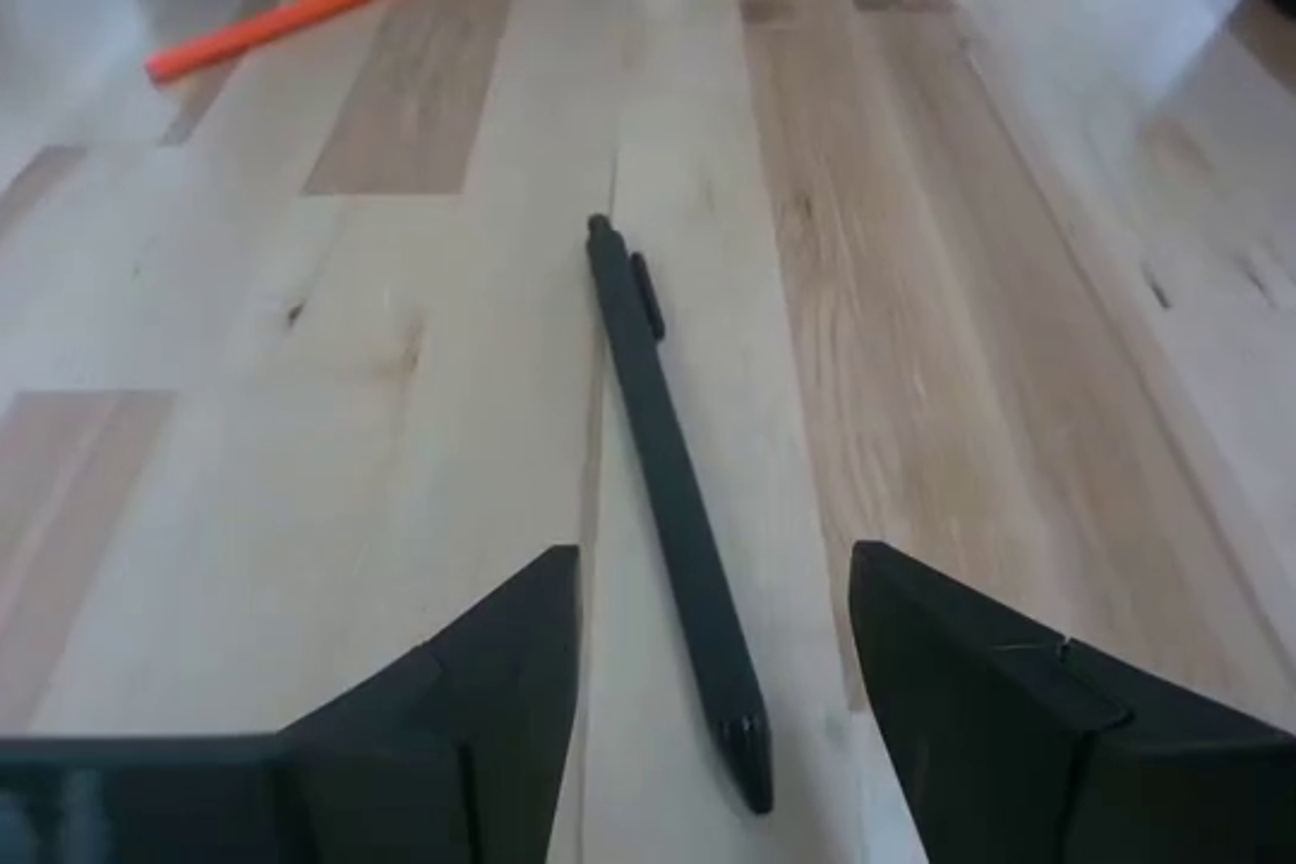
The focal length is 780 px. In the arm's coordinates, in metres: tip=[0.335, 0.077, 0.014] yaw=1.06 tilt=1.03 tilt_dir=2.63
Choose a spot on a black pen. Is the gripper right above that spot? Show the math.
Black pen: pixel (622, 279)
Spot straight below the gripper: (702, 658)
Error right in the image ≈ -0.016 m
Error up in the image ≈ 0.098 m
Image right, in the arm's axes = (cos(yaw), sin(yaw)) = (cos(1.06), sin(1.06)) = (0.489, 0.872)
Image up, in the arm's axes = (-sin(yaw), cos(yaw)) = (-0.872, 0.489)
Move = error right × image right + error up × image up = -0.016 × (0.489, 0.872) + 0.098 × (-0.872, 0.489) = (-0.093, 0.034) m
New position = tip + move = (0.335, 0.077) + (-0.093, 0.034) = (0.242, 0.111) m
Distance to move = √((-0.093)² + 0.034²) = 0.099 m
Lined up (within 0.02 m)? 0.099 ≥ 0.02, so no
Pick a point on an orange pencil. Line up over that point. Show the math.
Orange pencil: pixel (205, 49)
Spot straight below the gripper: (702, 658)
Error right in the image ≈ -0.165 m
Error up in the image ≈ 0.219 m
Image right, in the arm's axes = (cos(yaw), sin(yaw)) = (cos(1.06), sin(1.06)) = (0.489, 0.872)
Image up, in the arm's axes = (-sin(yaw), cos(yaw)) = (-0.872, 0.489)
Move = error right × image right + error up × image up = -0.165 × (0.489, 0.872) + 0.219 × (-0.872, 0.489) = (-0.272, -0.037) m
New position = tip + move = (0.335, 0.077) + (-0.272, -0.037) = (0.063, 0.040) m
Distance to move = √((-0.272)² + (-0.037)²) = 0.275 m
Already lined up (within 0.02 m)? 0.275 ≥ 0.02, so no
